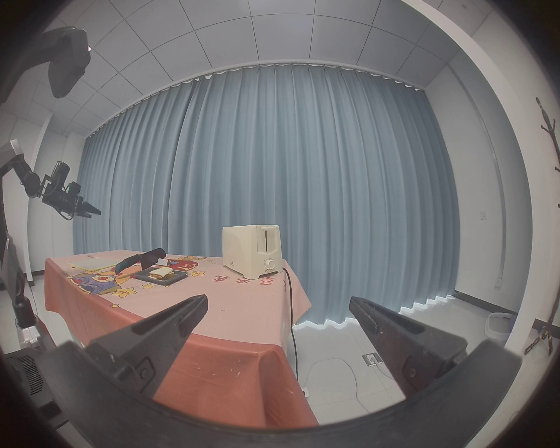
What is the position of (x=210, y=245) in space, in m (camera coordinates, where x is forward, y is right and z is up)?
(1.274, -0.614, -0.189)

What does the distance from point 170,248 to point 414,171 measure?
247.2 centimetres

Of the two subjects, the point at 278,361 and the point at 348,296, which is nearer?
the point at 278,361

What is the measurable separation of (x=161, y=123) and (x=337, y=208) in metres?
2.217

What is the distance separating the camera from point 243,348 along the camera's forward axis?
159 mm

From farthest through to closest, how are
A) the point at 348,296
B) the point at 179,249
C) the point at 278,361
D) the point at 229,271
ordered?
the point at 179,249, the point at 348,296, the point at 229,271, the point at 278,361

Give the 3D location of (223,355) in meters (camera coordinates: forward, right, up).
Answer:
(0.151, -0.073, -0.168)

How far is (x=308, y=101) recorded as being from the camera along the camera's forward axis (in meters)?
1.264

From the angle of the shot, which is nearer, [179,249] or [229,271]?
[229,271]

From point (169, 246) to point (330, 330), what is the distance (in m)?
1.638

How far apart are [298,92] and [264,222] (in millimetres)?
1389

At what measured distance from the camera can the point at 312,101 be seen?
49.60 inches

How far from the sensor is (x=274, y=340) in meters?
0.177

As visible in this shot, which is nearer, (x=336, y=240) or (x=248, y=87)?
(x=336, y=240)

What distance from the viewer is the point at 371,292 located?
1183 millimetres

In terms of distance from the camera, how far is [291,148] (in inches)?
49.71

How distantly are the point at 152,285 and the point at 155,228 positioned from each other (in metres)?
1.352

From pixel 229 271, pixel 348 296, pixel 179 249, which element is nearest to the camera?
pixel 229 271

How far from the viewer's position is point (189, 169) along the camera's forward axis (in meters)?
1.307

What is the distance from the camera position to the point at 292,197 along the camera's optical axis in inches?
49.51

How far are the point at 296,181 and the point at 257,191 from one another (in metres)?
0.333

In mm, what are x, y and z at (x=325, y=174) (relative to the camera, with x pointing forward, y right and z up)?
(1243, 381, 426)

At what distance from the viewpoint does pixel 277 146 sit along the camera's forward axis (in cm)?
125.1
